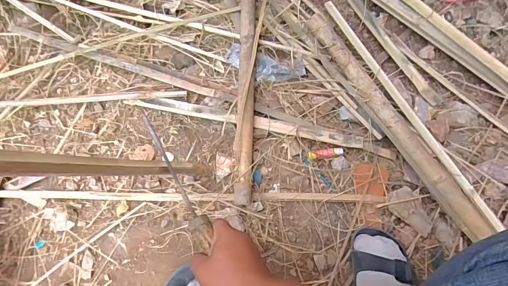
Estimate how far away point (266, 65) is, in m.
0.722
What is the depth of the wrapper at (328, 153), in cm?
69.6
